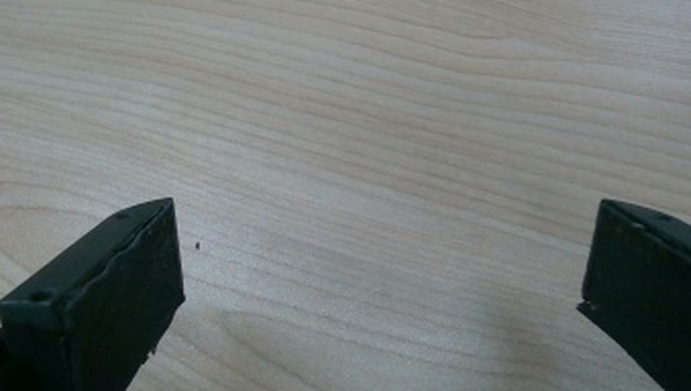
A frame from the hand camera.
**Question:** which is deeper pixel (641,102) or pixel (29,385)
**Answer:** It would be pixel (641,102).

**Question:** Which has the lower depth value, pixel (131,190) or pixel (86,385)?
**Answer:** The nearer one is pixel (86,385).

**Question:** What's the camera depth reading for pixel (581,121)?
**Answer:** Around 14 centimeters.

